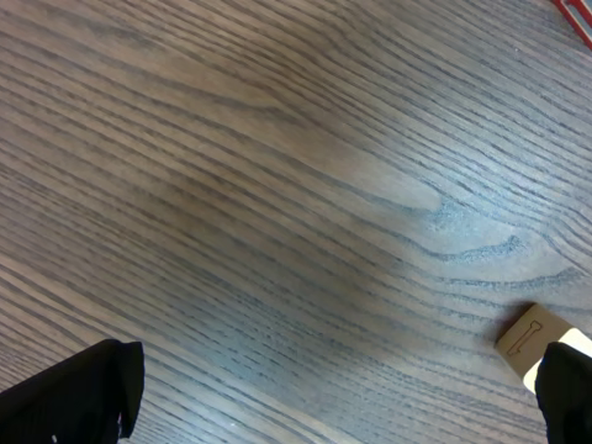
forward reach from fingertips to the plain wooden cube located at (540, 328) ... 0.058 m
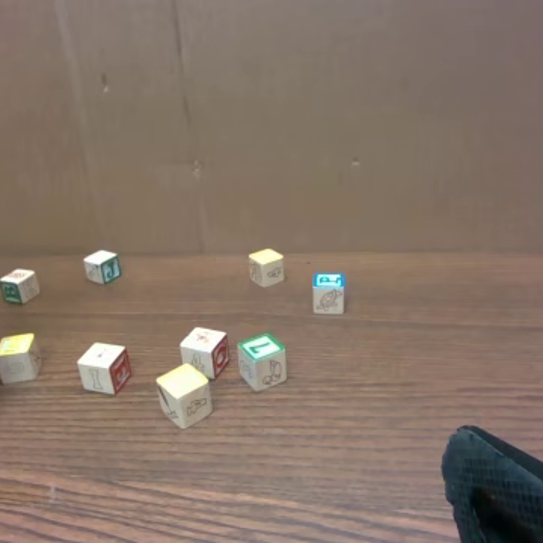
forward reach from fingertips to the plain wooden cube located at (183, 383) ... 0.223 m
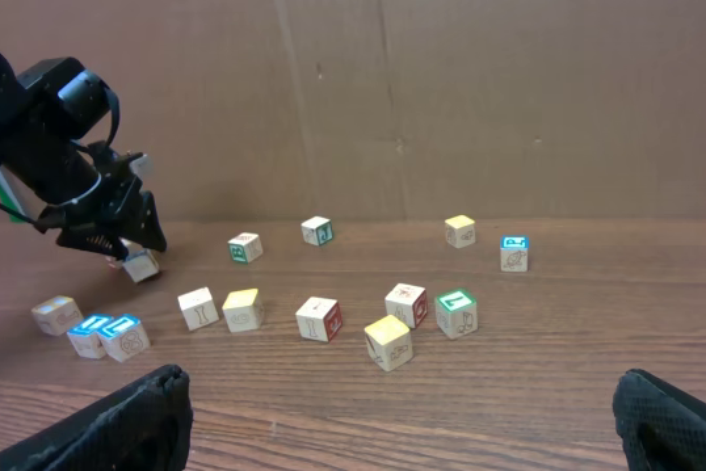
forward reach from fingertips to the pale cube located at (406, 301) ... 0.269 m
